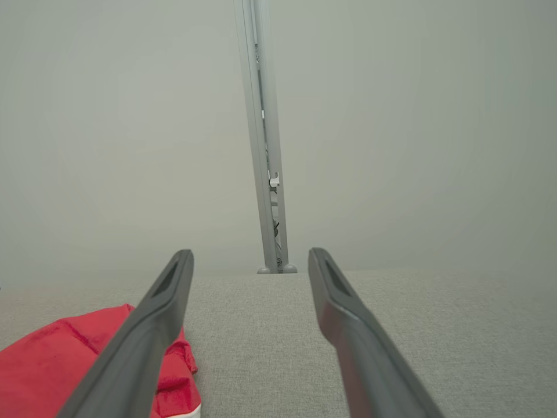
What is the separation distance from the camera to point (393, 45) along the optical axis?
0.65m

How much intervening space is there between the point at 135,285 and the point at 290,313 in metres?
0.29

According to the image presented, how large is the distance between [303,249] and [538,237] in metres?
0.55

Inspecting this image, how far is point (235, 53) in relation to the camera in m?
0.67

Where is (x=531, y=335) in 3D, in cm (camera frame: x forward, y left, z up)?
(30.1, -25.9, -12.9)

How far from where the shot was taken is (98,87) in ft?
2.25

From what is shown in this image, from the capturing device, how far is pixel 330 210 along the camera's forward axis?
0.74m

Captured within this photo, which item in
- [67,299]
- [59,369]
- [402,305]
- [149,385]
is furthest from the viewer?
[67,299]

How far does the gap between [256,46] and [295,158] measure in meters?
0.27

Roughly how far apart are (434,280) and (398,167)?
1.118 ft

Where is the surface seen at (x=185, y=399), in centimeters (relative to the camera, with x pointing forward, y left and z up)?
(22.1, 7.8, -16.2)

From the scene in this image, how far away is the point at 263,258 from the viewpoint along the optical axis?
0.77 metres

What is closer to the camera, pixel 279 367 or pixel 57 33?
pixel 279 367

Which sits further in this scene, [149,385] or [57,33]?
[57,33]

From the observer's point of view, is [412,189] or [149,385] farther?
[412,189]

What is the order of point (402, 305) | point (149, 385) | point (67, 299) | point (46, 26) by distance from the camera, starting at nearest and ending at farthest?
point (149, 385)
point (402, 305)
point (67, 299)
point (46, 26)

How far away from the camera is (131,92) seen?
2.253 feet

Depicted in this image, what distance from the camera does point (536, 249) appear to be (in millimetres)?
726

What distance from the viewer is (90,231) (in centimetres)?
76.7

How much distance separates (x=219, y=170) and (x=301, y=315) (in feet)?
1.55

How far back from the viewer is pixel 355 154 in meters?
0.71

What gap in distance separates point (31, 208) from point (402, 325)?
97.7 centimetres

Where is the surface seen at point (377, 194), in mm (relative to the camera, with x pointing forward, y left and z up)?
(722, -236, 34)
